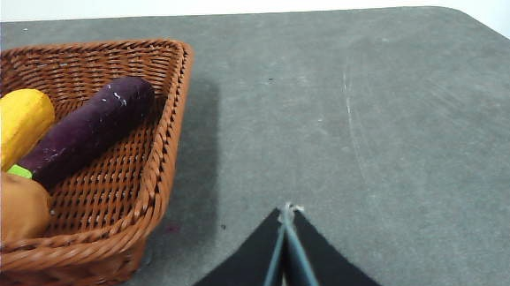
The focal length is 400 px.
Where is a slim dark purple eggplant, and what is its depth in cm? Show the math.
Position in the image: (117, 109)
Edges: (74, 111), (105, 150)
Apparent size = √((105 − 74)² + (150 − 111)²) = 50 px
True size ≈ 3.8 cm
Depth = focal length × true size ÷ apparent size = 400 × 3.8 ÷ 50 = 30.4 cm
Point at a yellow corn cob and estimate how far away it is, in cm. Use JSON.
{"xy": [26, 109], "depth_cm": 32.7}
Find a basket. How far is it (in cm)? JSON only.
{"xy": [109, 206], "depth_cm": 28.7}
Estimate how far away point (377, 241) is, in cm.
27.9
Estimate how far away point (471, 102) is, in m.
0.445
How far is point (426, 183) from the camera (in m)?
0.332
